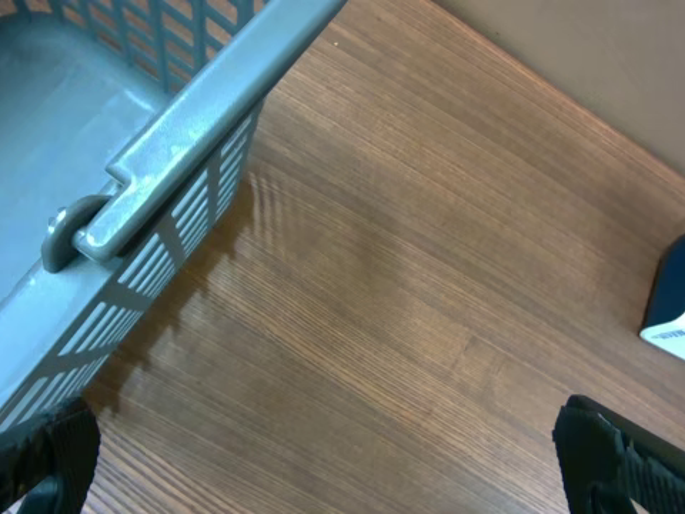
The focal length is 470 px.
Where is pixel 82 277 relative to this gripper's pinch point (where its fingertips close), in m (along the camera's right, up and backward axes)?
(-0.064, 0.029, -0.023)

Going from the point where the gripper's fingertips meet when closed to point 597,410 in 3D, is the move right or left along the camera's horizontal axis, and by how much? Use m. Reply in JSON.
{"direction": "right", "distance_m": 0.050}

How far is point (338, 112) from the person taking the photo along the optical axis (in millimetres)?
441

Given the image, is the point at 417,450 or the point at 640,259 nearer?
the point at 417,450

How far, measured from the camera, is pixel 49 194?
343 mm

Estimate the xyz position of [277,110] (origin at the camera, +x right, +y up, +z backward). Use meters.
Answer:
(-0.060, 0.136, -0.428)

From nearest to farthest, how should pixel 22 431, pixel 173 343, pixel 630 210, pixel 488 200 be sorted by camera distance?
pixel 22 431
pixel 173 343
pixel 488 200
pixel 630 210

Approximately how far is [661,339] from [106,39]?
1.816 ft

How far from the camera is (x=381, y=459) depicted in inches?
15.10

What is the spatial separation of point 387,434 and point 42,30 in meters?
0.43

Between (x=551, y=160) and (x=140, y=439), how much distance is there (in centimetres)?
45.8

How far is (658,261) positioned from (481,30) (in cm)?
30.2

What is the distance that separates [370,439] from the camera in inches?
15.15

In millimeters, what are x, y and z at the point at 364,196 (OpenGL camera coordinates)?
(20, 56, -428)

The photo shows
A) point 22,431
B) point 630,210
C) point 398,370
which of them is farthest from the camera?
point 630,210

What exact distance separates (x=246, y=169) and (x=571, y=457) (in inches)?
14.33

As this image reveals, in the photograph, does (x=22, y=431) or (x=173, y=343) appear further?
(x=173, y=343)

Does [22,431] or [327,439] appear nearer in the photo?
[22,431]

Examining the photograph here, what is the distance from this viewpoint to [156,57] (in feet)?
1.09

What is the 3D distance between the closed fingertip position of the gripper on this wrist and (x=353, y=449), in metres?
0.31

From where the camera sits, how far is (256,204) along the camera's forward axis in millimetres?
405

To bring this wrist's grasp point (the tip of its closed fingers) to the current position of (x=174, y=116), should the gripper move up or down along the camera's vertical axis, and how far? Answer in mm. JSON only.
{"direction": "up", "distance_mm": 69}

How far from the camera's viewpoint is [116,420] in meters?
0.35

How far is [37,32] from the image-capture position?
1.189ft

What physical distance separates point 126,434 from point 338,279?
0.683 feet

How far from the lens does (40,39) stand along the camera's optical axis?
36.2 centimetres

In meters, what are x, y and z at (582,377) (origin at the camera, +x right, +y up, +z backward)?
(0.225, -0.113, -0.437)
